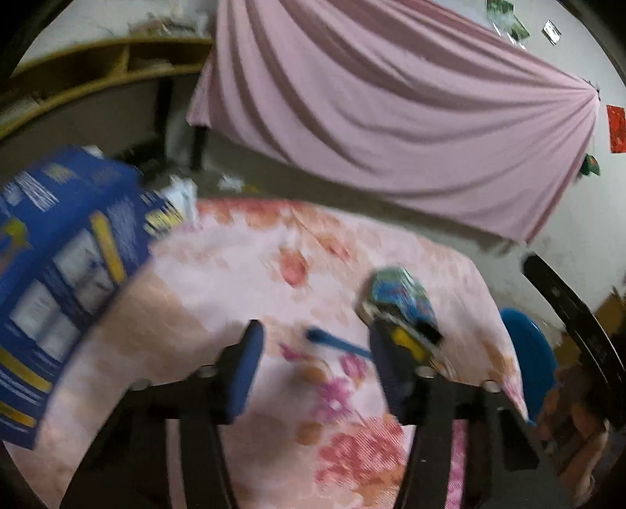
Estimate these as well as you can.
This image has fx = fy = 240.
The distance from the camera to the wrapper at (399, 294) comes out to 200 millimeters.
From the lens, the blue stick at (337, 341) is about 155 millimeters away.
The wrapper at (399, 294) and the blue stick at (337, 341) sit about 78 millimeters from each other.
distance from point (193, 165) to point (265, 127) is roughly 504 millimeters
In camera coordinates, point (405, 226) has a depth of 1141 millimeters.
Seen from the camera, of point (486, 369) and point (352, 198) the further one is point (352, 198).
